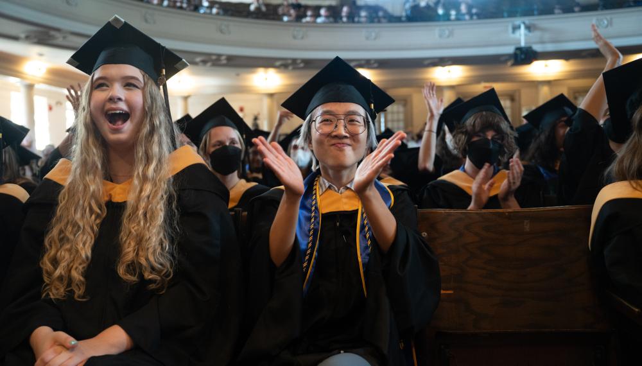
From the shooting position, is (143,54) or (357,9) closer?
(143,54)

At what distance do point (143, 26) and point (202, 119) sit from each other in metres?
9.70

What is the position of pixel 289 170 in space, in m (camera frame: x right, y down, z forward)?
(-0.12, -0.05, 1.94)

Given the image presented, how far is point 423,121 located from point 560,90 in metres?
5.21

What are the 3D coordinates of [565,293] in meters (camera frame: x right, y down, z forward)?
(1.19, 0.54, 2.43)

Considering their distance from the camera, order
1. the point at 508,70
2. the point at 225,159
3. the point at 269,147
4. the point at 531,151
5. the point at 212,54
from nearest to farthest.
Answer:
the point at 269,147, the point at 225,159, the point at 531,151, the point at 212,54, the point at 508,70

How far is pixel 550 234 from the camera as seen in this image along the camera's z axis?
244 cm

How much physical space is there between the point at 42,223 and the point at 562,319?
2434mm

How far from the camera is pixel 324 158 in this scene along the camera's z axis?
2.22 metres

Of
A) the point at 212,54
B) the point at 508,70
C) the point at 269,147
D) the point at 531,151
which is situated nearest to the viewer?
the point at 269,147

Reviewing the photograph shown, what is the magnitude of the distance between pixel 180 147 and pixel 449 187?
2027mm

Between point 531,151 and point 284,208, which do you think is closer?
point 284,208

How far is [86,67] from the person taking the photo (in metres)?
2.43

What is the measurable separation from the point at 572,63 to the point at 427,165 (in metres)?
15.1

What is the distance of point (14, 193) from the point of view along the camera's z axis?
253 centimetres

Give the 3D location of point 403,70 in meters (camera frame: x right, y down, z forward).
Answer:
(2.89, -3.92, 17.45)

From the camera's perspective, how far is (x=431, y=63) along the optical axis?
16.0 m

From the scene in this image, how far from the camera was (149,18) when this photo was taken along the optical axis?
504 inches

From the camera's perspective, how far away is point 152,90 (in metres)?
2.25

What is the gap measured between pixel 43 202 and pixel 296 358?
1277 millimetres

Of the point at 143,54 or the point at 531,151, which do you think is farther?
the point at 531,151

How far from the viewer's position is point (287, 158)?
6.49 ft

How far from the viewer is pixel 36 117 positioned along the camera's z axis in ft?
58.9
